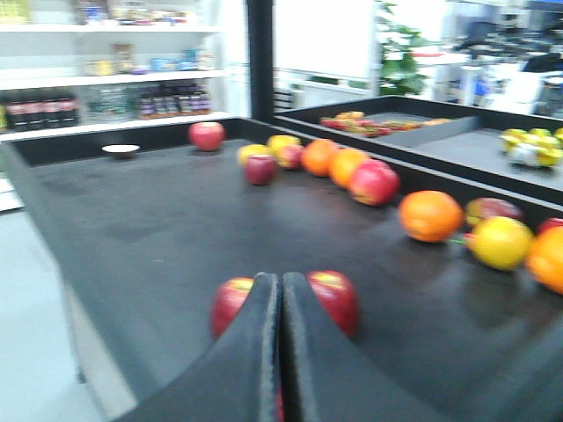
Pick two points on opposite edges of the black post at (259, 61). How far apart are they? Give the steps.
True span: about 7.3 cm
Edges: (250, 61), (273, 61)
Span in pixels = 273 - 250 = 23 px
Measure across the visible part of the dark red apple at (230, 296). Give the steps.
True span: about 6.7 cm
Edges: (211, 328), (242, 277)
Span in pixels = sqrt((242 - 211)^2 + (328 - 277)^2) = 60 px
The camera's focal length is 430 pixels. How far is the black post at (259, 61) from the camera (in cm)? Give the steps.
Depth = focal length * true span / span in pixels = 430 * 7.3 / 23 = 136.5 cm
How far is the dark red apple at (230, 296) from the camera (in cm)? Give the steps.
Depth = focal length * true span / span in pixels = 430 * 6.7 / 60 = 48.0 cm
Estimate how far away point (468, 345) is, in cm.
52.7
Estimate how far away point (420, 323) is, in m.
0.564
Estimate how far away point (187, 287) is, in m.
0.629
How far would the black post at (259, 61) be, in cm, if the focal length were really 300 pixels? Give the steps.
Depth = focal length * true span / span in pixels = 300 * 7.3 / 23 = 95.2 cm
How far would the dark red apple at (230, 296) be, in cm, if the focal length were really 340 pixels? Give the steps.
Depth = focal length * true span / span in pixels = 340 * 6.7 / 60 = 38.0 cm
